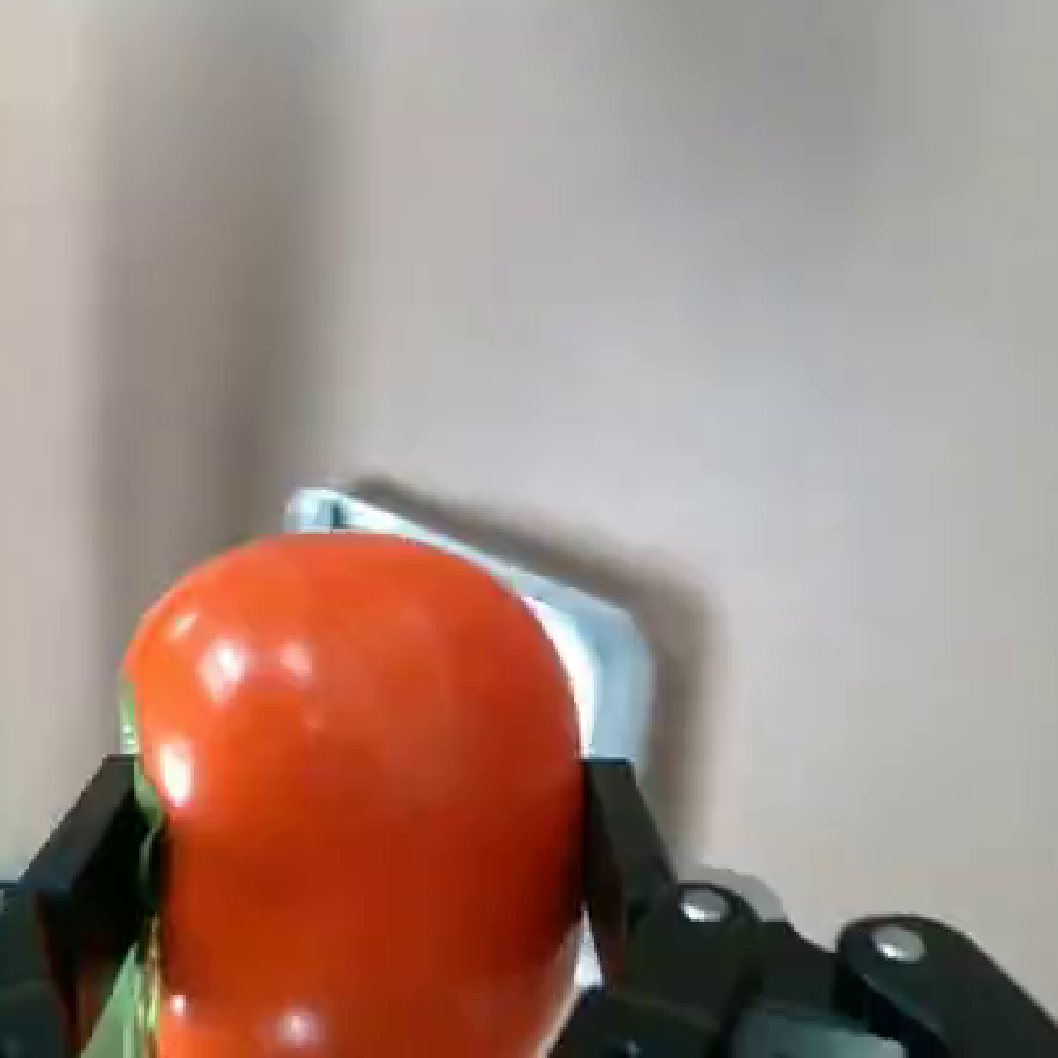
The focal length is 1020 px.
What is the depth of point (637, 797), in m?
0.13
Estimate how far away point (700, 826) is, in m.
0.34
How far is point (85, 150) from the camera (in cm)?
70.2
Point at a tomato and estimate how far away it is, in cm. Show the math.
Pixel: (360, 724)
Endpoints: (161, 796), (580, 796)
Size in the image = 580 - 161 = 419 px
Physical size ≈ 5.4 cm
Depth = focal length × physical size / size in the image = 1020 × 5.4 / 419 = 13.1 cm
